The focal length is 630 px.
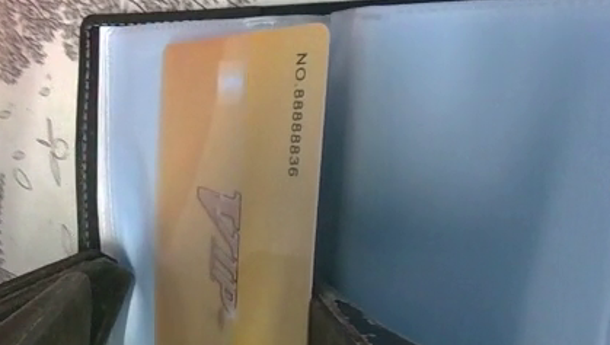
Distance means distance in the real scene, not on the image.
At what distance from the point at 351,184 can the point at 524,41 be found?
0.139 feet

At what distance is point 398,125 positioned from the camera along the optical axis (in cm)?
13.3

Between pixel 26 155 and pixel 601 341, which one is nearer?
pixel 601 341

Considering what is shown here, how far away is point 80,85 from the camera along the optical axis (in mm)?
185

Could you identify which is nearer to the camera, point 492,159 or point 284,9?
point 492,159

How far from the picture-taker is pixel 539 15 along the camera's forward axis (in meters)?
0.118

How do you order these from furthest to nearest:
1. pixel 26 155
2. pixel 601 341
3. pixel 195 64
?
pixel 26 155
pixel 195 64
pixel 601 341

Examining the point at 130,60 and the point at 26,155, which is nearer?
the point at 130,60

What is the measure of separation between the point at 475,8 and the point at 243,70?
0.152 ft

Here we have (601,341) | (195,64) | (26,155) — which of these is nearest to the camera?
(601,341)

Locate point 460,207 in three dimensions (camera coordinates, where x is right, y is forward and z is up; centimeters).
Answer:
(2.9, 12.6, -0.7)

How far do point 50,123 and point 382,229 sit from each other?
4.55 inches

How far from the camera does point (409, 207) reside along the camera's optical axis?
132 mm

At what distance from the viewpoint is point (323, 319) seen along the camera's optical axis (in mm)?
120

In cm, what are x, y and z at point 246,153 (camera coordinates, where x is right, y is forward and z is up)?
(-1.3, 13.7, 0.4)

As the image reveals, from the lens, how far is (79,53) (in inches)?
7.31

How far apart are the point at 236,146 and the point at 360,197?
29 millimetres

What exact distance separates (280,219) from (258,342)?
29 millimetres

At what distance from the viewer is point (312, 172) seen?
12.7cm

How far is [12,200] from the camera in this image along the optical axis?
0.659 feet

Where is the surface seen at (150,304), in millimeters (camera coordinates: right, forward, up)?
(-41, 163, -35)

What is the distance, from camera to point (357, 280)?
138mm

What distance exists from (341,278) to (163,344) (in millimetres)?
53
